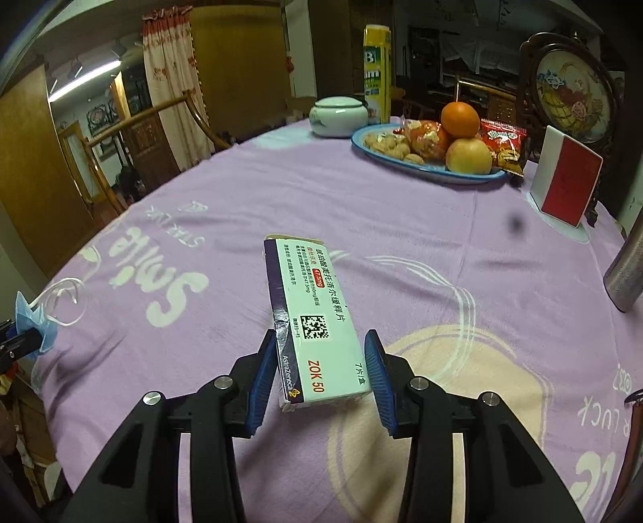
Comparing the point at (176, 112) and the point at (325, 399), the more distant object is the point at (176, 112).
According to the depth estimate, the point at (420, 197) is 292 millimetres from the camera.
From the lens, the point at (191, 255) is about 244 millimetres away.
